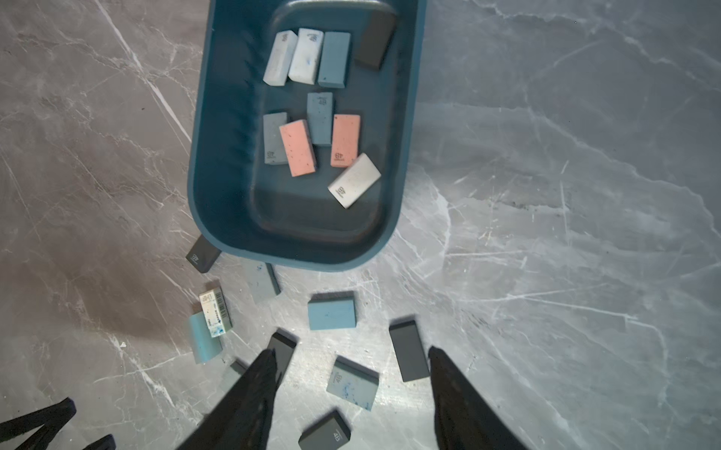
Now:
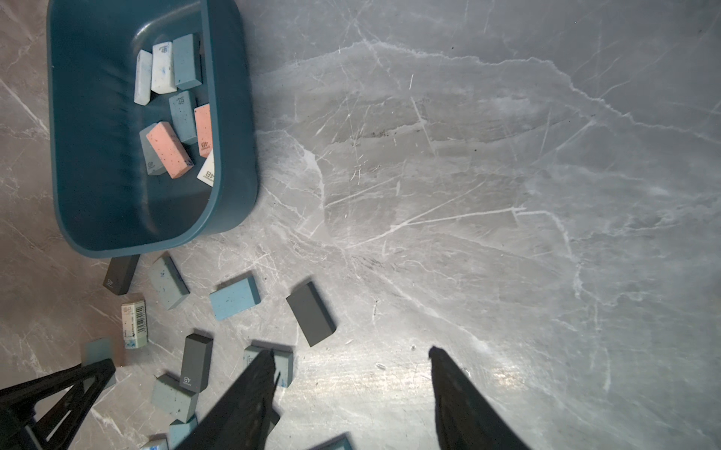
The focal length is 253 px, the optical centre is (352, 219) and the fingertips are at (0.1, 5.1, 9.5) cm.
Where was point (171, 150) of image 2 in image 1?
[303, 150]
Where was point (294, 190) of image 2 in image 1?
[418, 229]
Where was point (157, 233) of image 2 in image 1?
[263, 226]
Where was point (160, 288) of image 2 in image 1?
[253, 281]
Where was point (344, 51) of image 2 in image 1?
[505, 112]
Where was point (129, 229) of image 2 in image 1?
[238, 215]
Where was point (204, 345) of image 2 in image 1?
[291, 349]
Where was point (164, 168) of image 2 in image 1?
[287, 164]
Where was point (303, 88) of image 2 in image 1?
[452, 132]
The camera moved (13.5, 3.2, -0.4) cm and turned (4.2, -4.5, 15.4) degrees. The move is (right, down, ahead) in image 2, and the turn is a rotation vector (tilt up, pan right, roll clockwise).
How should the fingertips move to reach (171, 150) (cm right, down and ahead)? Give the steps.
In image 1: (303, 150)
Lens distortion: small
With the camera's turn undone = (303, 150) rotated by (-4.2, 4.5, -15.4) degrees = (310, 183)
Parallax in x = 310 - 171 = 139 px
Pixels from centre = 310 - 352 = -42 px
Depth = (focal length × move right - pixels from centre × move ahead) / parallax = (253 × 13.5 - (-42) × (-0.4)) / 139 = (3415.5 - 16.8) / 139 = 3398.7 / 139 = 24.5 cm
Right of the camera ≈ -17.6 cm
Down from the camera ≈ -6.3 cm
From the fingertips = (right, down, depth) - fingertips = (-17.6, -6.3, 24.5) - (0.1, 5.1, 9.5) = (-17.7, -11.4, 15.0) cm
Between the fingers? no
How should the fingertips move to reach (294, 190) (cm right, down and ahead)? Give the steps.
In image 1: (418, 229)
Lens distortion: small
With the camera's turn undone = (418, 229) rotated by (-4.2, 4.5, -15.4) degrees = (443, 227)
Parallax in x = 443 - 294 = 149 px
Pixels from centre = 443 - 352 = 91 px
Depth = (focal length × move right - pixels from centre × move ahead) / parallax = (253 × 13.5 - 91 × (-0.4)) / 149 = (3415.5 - (-36.4)) / 149 = 3451.9 / 149 = 23.2 cm
Right of the camera ≈ -5.3 cm
Down from the camera ≈ -2.5 cm
From the fingertips = (right, down, depth) - fingertips = (-5.3, -2.5, 23.2) - (0.1, 5.1, 9.5) = (-5.4, -7.6, 13.7) cm
Between the fingers? no
